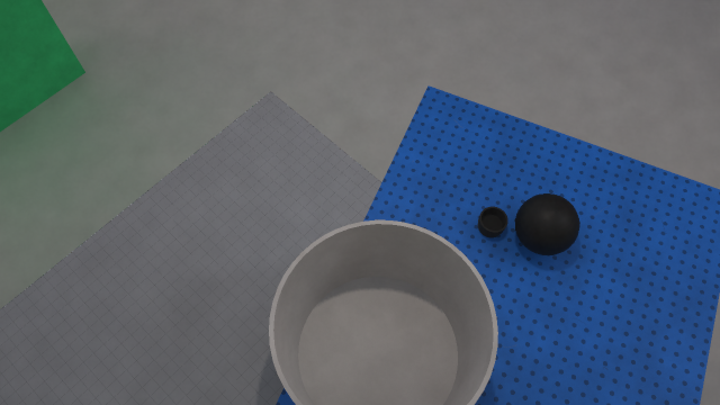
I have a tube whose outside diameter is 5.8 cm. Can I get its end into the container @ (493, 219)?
No
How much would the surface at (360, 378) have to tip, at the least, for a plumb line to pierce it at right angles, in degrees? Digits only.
0
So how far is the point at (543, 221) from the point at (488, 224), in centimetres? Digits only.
7.5
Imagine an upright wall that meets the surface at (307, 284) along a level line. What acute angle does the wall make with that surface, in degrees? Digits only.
7
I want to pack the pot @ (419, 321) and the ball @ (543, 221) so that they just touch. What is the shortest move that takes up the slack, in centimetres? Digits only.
10.0
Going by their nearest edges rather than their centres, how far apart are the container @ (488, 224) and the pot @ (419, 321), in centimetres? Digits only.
8.8
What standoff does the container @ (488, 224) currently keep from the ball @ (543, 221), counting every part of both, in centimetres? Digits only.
0.8
